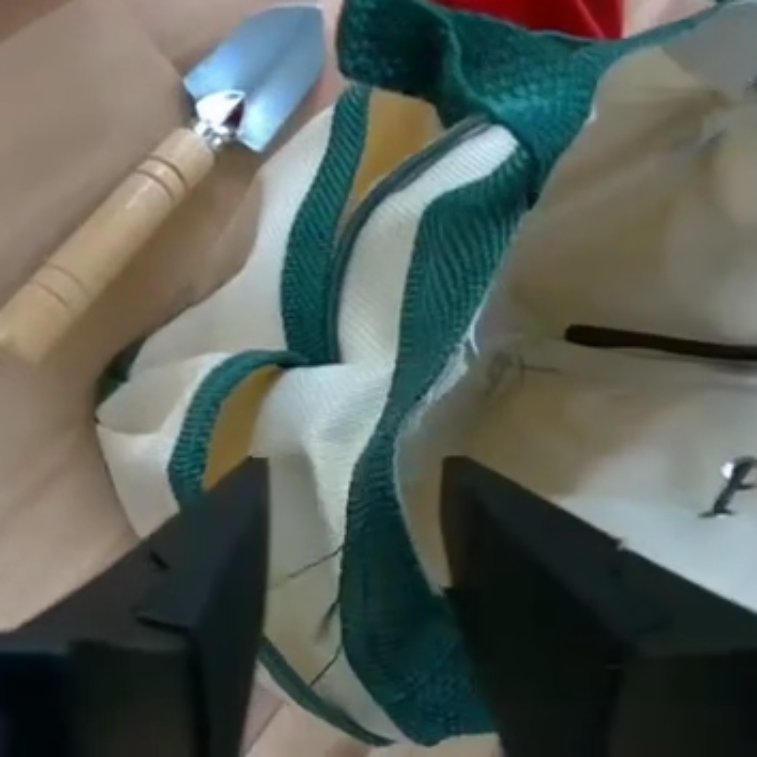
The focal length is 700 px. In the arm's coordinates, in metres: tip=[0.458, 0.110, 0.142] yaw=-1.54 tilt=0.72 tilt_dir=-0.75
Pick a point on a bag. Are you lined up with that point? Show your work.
Bag: at (484, 255)
Where the gripper would land, going straight down: (355, 498)
Offset right in the image ≈ 0.012 m
Offset up in the image ≈ 0.038 m
Image right, in the arm's axes = (cos(yaw), sin(yaw)) = (cos(-1.54), sin(-1.54)) = (0.031, -1.000)
Image up, in the arm's axes = (-sin(yaw), cos(yaw)) = (1.000, 0.031)
Move = offset right × image right + offset up × image up = 0.012 × (0.031, -1.000) + 0.038 × (1.000, 0.031) = (0.038, -0.011) m
Goal = tip + move = (0.458, 0.110) + (0.038, -0.011) = (0.496, 0.099) m
Distance to move = √(0.038² + (-0.011)²) = 0.040 m
Lined up (within 0.02 m)? 0.040 ≥ 0.02, so no
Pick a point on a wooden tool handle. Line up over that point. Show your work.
Wooden tool handle: at (26, 328)
Where the gripper would land, going straight down: (355, 498)
Offset right in the image ≈ -0.032 m
Offset up in the image ≈ 0.044 m
Image right, in the arm's axes = (cos(yaw), sin(yaw)) = (cos(-1.54), sin(-1.54)) = (0.031, -1.000)
Image up, in the arm's axes = (-sin(yaw), cos(yaw)) = (1.000, 0.031)
Move = offset right × image right + offset up × image up = -0.032 × (0.031, -1.000) + 0.044 × (1.000, 0.031) = (0.043, 0.033) m
Goal = tip + move = (0.458, 0.110) + (0.043, 0.033) = (0.501, 0.143) m
Distance to move = √(0.043² + 0.033²) = 0.054 m
Lined up before moving (within 0.02 m)? 0.054 ≥ 0.02, so no
